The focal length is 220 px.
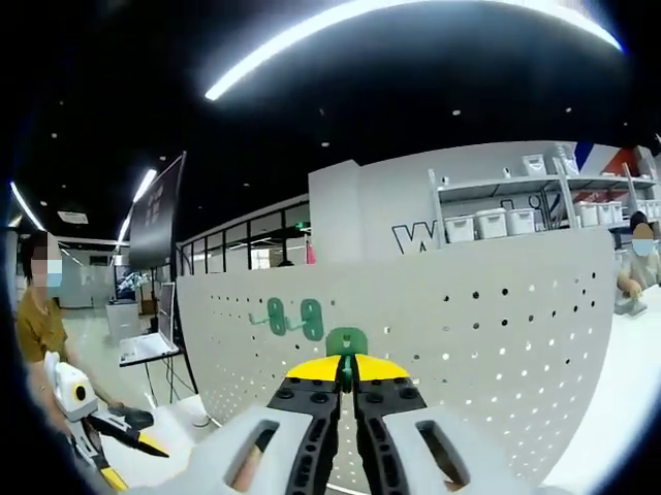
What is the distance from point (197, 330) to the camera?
0.342 metres

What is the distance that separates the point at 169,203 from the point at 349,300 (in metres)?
0.660

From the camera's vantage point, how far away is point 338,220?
278.3 centimetres

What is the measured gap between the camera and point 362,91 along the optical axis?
5.527 ft

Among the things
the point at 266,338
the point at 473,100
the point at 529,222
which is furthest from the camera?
the point at 473,100

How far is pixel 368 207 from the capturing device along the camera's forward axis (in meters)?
2.836

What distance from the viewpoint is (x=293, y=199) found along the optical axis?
12.515 feet

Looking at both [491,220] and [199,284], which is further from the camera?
[491,220]

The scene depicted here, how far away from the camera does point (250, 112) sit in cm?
181.4

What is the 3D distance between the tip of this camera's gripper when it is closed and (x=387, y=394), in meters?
0.061

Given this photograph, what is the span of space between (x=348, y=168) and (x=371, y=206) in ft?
1.982

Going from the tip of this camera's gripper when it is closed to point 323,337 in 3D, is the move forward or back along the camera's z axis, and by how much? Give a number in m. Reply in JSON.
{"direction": "forward", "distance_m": 0.082}

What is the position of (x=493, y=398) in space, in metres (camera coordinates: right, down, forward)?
(0.138, 0.133, 0.130)

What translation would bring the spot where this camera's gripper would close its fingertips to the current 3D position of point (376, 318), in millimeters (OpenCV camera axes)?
(19, 2, 58)

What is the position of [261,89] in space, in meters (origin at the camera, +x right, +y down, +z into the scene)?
(-0.760, -1.554, 1.528)

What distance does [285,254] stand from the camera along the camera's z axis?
397.2cm

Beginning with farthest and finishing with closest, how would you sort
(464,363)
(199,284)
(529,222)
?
(529,222)
(199,284)
(464,363)

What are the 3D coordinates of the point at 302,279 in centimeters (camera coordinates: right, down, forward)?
(-4.2, 2.8, 22.3)

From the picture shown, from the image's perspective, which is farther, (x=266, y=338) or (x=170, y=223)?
(x=170, y=223)

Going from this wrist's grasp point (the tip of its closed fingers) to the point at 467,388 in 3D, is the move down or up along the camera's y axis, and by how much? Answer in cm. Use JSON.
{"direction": "down", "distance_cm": 6.5}

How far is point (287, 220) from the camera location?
13.016ft

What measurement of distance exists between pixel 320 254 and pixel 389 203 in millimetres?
1115

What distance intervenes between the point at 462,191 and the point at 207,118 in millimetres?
2795

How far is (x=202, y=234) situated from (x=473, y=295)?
20.410 feet

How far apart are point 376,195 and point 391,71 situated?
1.633m

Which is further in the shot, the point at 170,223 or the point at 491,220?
the point at 491,220

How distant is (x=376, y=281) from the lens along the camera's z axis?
18.7 centimetres
